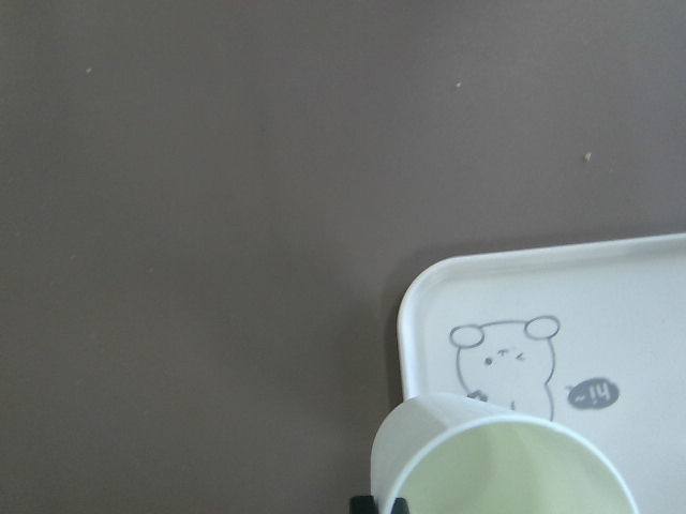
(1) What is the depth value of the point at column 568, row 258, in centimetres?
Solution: approx. 27.5 centimetres
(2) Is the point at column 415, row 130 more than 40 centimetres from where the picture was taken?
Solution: no
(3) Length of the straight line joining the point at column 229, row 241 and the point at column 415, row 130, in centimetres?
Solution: approx. 12.0 centimetres
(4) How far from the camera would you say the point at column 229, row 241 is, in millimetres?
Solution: approx. 271 millimetres
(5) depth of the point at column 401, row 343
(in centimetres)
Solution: approx. 26.9 centimetres
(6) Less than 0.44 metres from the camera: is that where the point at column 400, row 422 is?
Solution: yes
